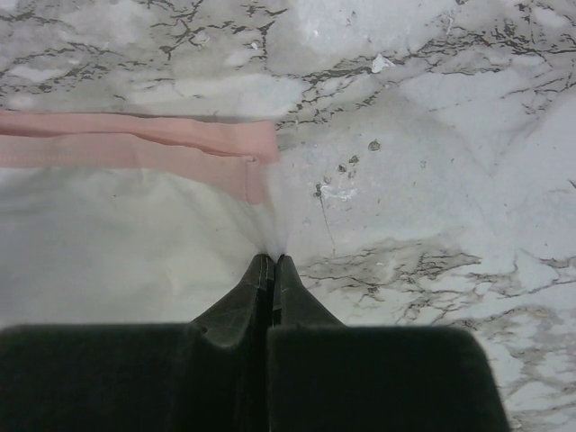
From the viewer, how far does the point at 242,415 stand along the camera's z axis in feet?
0.21

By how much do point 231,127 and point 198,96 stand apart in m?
0.02

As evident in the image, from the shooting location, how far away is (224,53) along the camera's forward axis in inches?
5.93

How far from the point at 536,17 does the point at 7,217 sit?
10.36 inches

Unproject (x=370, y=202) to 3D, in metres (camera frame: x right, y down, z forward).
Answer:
(0.042, -0.009, 0.187)

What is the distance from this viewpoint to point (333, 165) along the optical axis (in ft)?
0.58

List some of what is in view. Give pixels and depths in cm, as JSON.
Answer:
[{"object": "pink waistband", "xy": [134, 139], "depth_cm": 15.7}]

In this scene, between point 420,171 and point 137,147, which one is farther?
point 420,171

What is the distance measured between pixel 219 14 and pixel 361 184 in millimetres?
101

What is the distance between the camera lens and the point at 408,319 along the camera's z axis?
8.81 inches

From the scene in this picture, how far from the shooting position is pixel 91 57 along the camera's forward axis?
146mm

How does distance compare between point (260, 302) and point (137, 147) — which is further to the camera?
point (137, 147)

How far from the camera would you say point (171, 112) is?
0.519 feet

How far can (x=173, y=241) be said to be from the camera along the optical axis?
181mm

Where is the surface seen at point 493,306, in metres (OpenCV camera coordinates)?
(0.132, 0.057, 0.228)

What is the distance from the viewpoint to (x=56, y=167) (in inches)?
6.30

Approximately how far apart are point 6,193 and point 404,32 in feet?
0.64
